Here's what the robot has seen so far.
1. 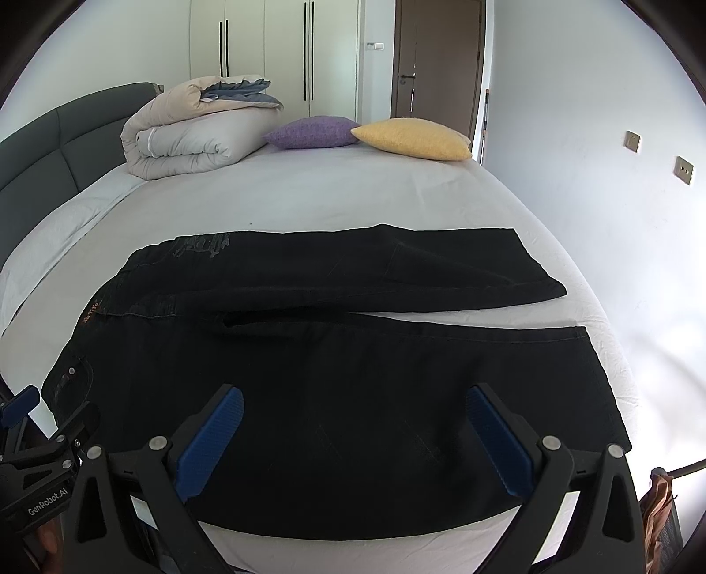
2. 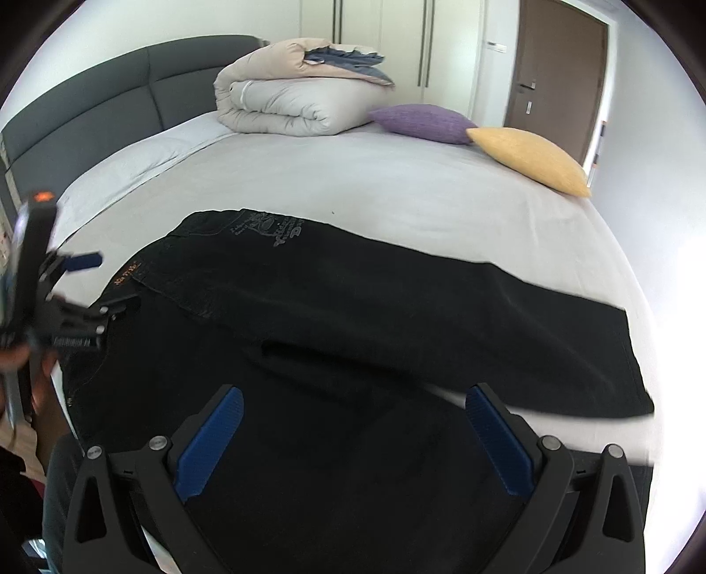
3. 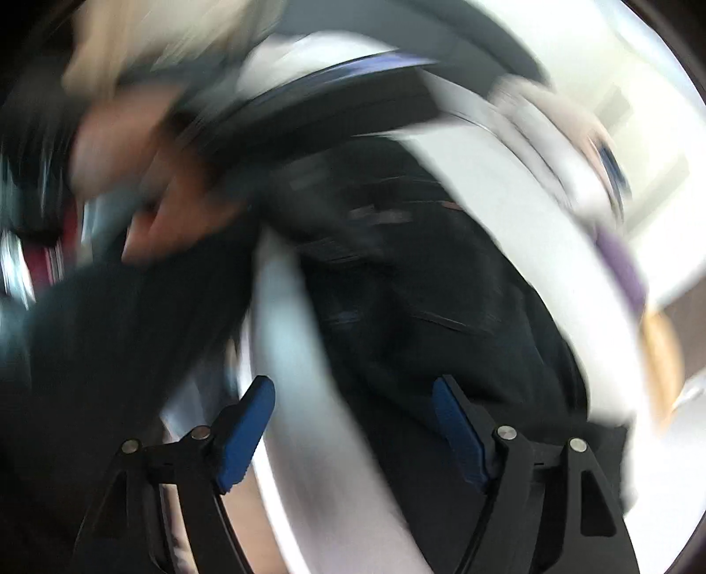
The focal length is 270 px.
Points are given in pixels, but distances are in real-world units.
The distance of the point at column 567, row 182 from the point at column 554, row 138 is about 20.9 cm.
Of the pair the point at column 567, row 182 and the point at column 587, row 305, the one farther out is the point at column 567, row 182.
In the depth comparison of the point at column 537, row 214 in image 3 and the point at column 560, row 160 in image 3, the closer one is the point at column 537, row 214 in image 3.
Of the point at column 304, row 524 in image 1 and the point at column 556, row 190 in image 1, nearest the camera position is the point at column 304, row 524 in image 1.
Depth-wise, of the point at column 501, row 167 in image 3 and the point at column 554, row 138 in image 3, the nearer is the point at column 501, row 167 in image 3.
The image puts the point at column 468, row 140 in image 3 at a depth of 63.6 cm.
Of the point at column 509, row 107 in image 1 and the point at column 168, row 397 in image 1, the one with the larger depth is the point at column 509, row 107 in image 1.
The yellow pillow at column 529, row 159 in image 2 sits 60.0 cm from the camera.
